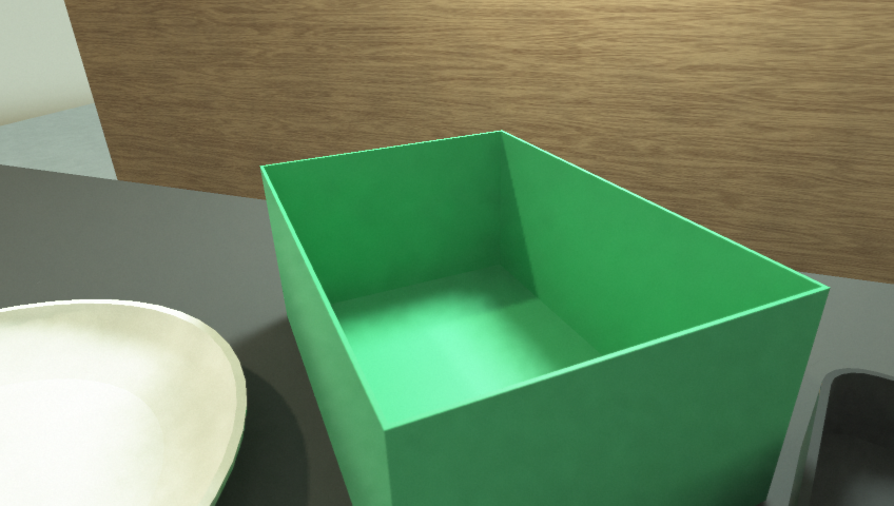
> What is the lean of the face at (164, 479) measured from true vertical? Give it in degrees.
Approx. 70 degrees
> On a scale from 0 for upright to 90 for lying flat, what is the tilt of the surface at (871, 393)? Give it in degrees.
Approx. 0 degrees
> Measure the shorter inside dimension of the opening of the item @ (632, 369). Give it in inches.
Approx. 6 inches
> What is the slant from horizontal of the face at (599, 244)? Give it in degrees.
Approx. 90 degrees
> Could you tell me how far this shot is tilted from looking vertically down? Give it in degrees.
Approx. 63 degrees
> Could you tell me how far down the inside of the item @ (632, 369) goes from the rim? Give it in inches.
Approx. 4 inches
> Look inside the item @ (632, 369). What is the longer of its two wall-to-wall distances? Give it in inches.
Approx. 9 inches
